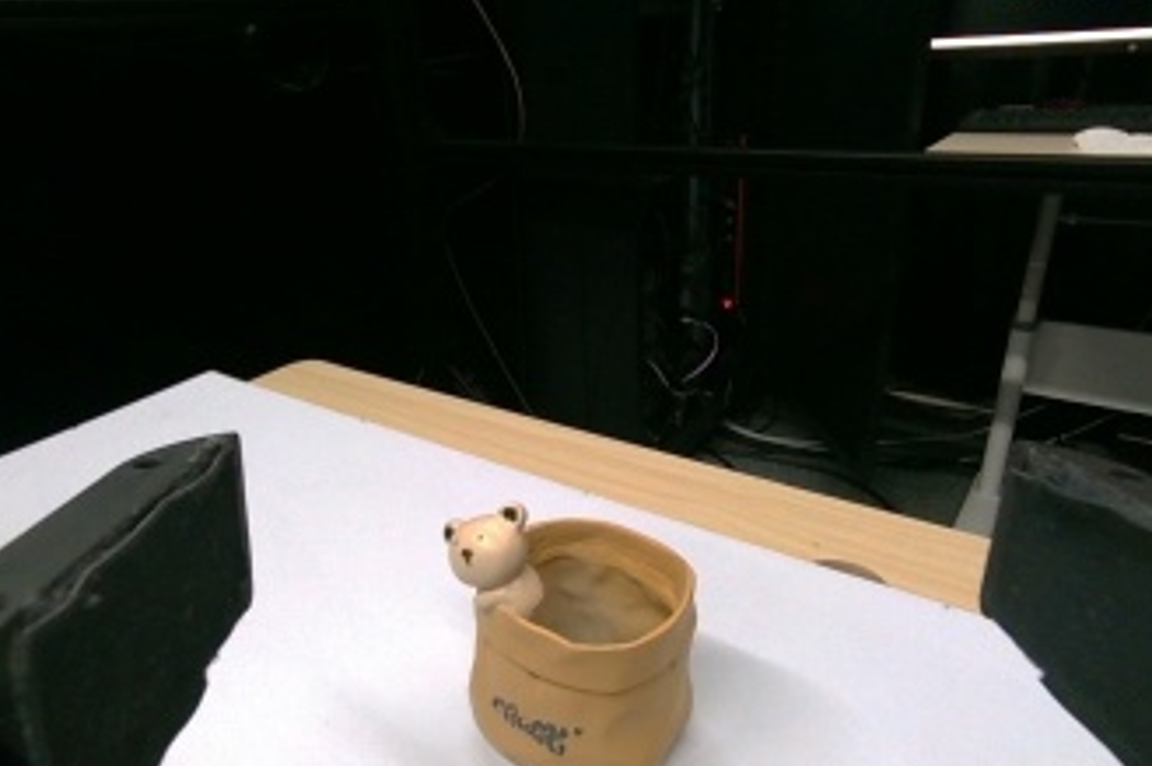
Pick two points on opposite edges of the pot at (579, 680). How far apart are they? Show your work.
True span ~ 7.6 cm
Edges: (474, 655), (688, 655)
Span in the image = 688 - 474 = 214 px
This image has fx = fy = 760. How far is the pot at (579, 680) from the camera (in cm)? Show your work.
Distance from the camera = focal length * true span / span in the image = 760 * 7.6 / 214 = 27.0 cm
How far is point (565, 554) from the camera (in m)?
0.30
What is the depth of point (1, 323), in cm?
98.6
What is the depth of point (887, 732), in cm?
28.9
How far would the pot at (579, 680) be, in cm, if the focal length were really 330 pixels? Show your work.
Distance from the camera = focal length * true span / span in the image = 330 * 7.6 / 214 = 11.7 cm
